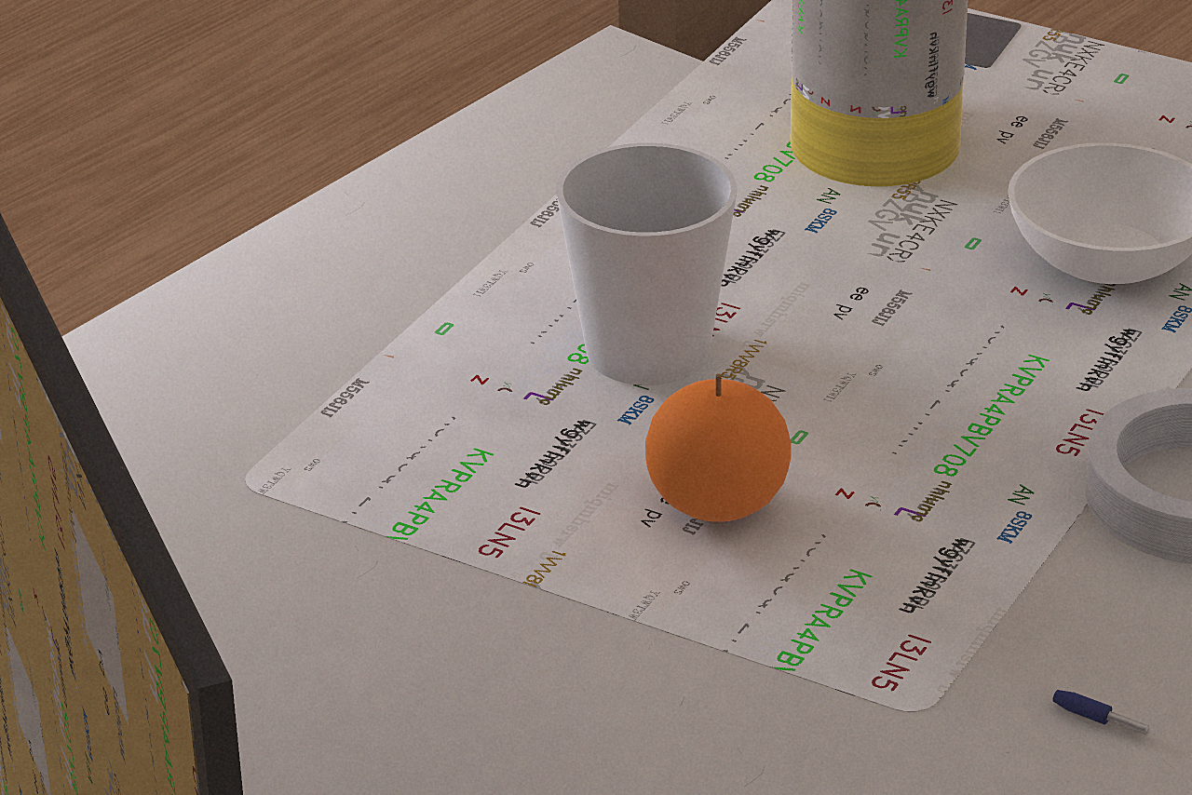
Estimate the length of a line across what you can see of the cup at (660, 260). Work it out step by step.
Physical size ≈ 7.3 cm
Edges: (572, 277), (726, 248)
Size in pixels = √((726 - 572)² + (277 - 248)²) = 157 px
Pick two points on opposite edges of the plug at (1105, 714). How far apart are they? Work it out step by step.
Physical size ≈ 4.1 cm
Edges: (1054, 695), (1148, 730)
Size in pixels = √((1148 - 1054)² + (730 - 695)²) = 100 px
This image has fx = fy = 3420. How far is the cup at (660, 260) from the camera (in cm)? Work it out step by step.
Distance = focal length × physical size / size in pixels = 3420 × 7.3 / 157 = 159.0 cm
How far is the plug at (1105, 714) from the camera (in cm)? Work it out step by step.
Distance = focal length × physical size / size in pixels = 3420 × 4.1 / 100 = 140.2 cm
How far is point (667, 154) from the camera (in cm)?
159.9
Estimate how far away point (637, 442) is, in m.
1.555
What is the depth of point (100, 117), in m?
3.027
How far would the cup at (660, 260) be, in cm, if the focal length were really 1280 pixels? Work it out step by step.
Distance = focal length × physical size / size in pixels = 1280 × 7.3 / 157 = 59.5 cm
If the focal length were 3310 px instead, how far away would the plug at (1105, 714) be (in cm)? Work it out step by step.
Distance = focal length × physical size / size in pixels = 3310 × 4.1 / 100 = 135.7 cm
